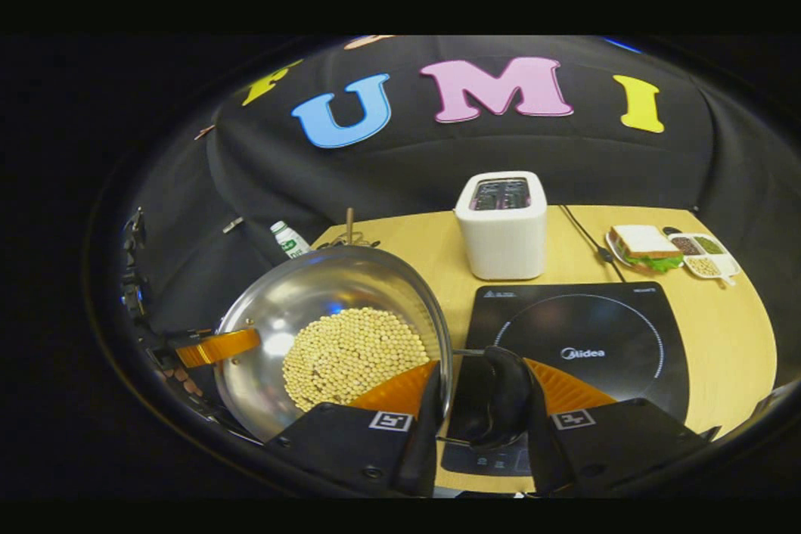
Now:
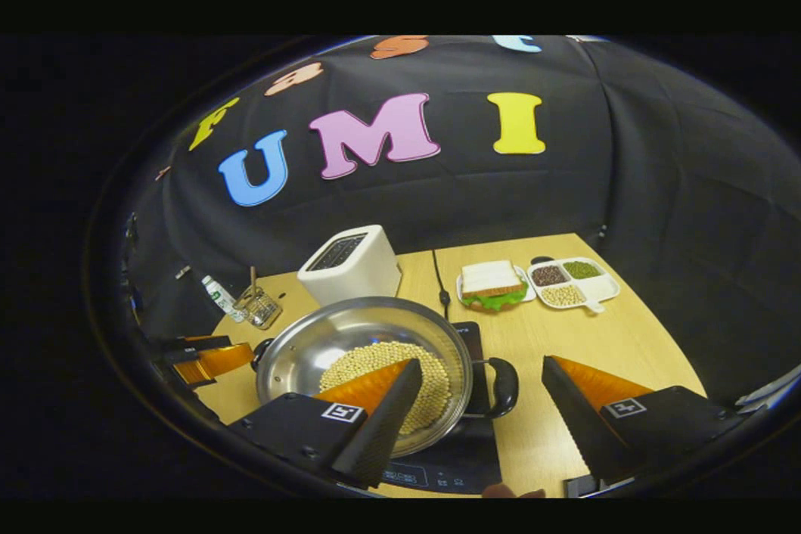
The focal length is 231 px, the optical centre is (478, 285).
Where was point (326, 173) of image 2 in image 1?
[442, 116]
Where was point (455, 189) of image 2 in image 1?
[584, 156]
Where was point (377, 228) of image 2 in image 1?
[530, 174]
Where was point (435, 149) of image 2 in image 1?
[568, 110]
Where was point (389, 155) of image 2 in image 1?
[519, 108]
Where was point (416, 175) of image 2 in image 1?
[543, 131]
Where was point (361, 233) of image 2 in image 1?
[513, 177]
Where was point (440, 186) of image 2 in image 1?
[571, 149]
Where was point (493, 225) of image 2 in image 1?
[608, 196]
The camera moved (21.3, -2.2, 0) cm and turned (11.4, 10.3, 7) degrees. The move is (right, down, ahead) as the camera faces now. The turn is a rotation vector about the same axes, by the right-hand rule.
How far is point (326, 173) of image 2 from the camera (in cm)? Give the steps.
In image 1: (442, 116)
Lens distortion: too large to triangulate
Depth by eye: about 44.9 cm
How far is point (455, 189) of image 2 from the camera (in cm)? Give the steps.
In image 1: (584, 156)
Lens distortion: too large to triangulate
Depth by eye: about 58.1 cm
